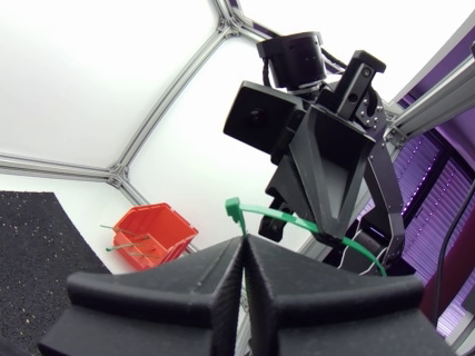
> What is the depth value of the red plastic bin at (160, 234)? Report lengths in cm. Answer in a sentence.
Along the camera's viewing axis, the red plastic bin at (160, 234) is 74 cm out.
